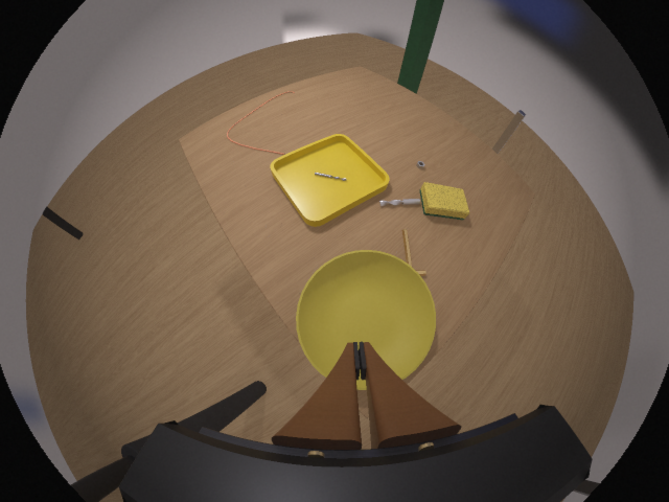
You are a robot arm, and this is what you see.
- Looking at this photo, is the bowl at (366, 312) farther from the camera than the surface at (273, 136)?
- nope
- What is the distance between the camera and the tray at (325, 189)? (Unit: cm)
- ~38.6cm
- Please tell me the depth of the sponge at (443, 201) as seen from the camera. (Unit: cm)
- ~36.0cm
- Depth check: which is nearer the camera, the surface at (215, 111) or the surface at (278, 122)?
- the surface at (278, 122)
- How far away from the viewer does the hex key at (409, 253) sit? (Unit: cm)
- ~33.9cm
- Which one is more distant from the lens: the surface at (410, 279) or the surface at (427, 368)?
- the surface at (427, 368)
